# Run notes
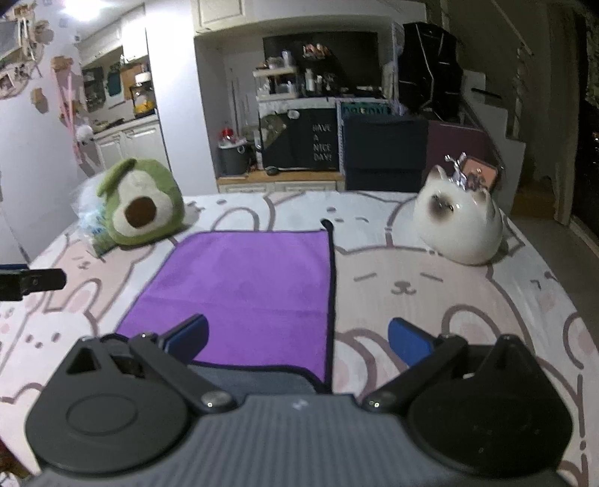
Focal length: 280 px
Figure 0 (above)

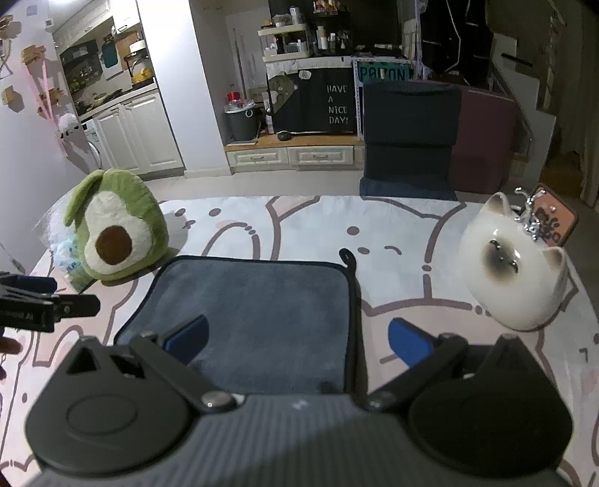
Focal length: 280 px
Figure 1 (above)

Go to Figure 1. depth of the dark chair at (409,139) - 37.0 inches
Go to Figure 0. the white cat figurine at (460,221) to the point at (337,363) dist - 10.7 inches
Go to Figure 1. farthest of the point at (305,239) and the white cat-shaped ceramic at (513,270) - the point at (305,239)
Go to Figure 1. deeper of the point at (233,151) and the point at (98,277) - the point at (233,151)
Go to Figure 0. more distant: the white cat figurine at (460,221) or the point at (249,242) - the point at (249,242)
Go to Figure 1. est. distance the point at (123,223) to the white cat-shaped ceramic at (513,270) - 21.1 inches
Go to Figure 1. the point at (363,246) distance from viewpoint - 15.9 inches
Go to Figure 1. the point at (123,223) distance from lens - 14.7 inches
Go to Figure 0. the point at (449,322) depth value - 12.0 inches
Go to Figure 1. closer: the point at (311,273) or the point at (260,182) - the point at (311,273)
